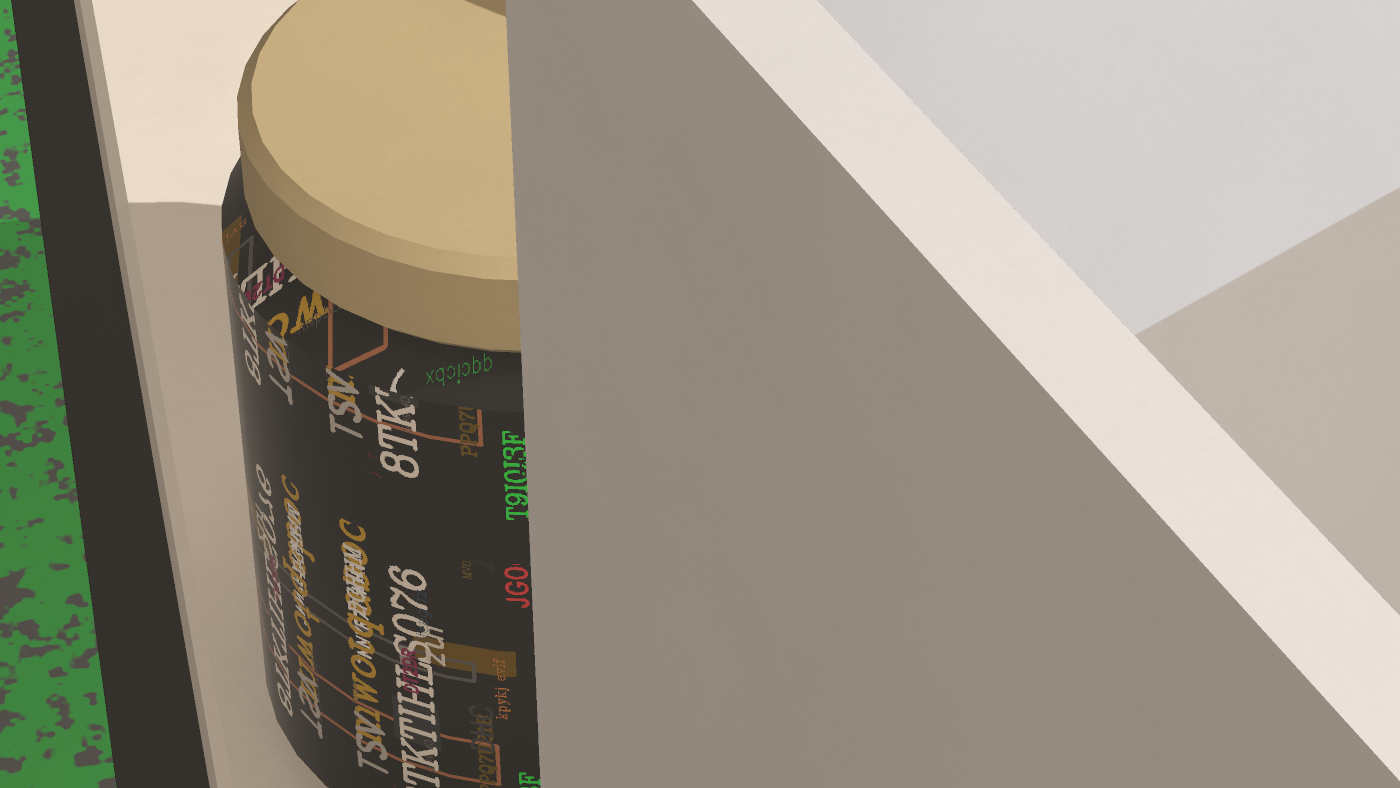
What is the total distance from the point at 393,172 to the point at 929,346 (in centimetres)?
20.7

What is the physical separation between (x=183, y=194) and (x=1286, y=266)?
289 mm

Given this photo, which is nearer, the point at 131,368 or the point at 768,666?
the point at 768,666

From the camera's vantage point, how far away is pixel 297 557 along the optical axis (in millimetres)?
561

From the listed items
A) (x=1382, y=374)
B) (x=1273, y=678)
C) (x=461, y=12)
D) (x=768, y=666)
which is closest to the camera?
(x=1273, y=678)

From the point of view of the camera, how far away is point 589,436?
1.352ft

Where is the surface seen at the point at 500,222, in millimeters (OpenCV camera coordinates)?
(-25, -21, 521)

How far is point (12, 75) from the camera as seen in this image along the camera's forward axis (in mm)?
1822

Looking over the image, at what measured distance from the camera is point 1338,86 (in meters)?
0.44

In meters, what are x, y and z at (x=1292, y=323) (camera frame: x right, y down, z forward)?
(0.065, -0.008, 0.461)

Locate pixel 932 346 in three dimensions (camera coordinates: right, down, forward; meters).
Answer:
(0.018, -0.004, 0.331)

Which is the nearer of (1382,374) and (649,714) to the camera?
(649,714)

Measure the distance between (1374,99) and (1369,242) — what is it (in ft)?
0.06

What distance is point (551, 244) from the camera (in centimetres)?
40.5

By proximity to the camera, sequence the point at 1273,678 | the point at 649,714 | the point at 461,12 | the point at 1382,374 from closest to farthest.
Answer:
the point at 1273,678
the point at 649,714
the point at 1382,374
the point at 461,12

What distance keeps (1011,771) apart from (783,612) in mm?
42

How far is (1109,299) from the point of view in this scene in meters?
0.45

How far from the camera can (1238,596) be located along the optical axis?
0.30 m

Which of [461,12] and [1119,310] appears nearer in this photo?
[1119,310]

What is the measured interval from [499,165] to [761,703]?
154 mm

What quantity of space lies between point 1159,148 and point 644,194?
7.8 centimetres

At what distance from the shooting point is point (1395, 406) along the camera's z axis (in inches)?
18.81

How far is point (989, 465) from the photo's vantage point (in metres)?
0.33
